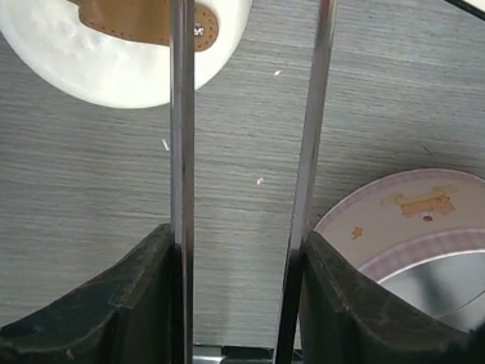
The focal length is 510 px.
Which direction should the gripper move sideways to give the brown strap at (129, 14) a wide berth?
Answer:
right
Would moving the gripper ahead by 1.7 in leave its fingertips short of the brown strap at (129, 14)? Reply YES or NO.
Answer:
YES
